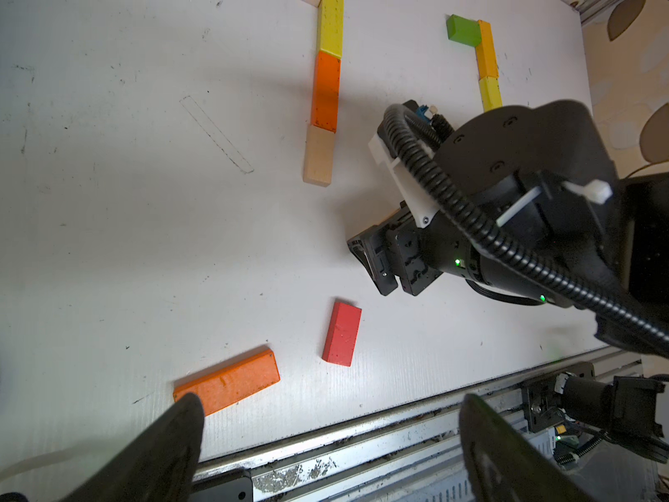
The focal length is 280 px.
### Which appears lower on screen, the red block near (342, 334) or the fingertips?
The fingertips

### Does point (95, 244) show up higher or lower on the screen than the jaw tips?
Higher

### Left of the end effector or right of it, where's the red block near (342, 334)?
Right

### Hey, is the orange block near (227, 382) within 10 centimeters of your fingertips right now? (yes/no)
No

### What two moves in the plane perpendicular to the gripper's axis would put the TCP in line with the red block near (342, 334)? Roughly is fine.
Right 0.01 meters, down 0.12 meters

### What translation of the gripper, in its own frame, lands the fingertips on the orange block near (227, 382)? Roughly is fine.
Left 0.09 meters, down 0.12 meters, forward 0.11 meters

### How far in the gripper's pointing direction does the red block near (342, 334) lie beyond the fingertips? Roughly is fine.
0.17 meters

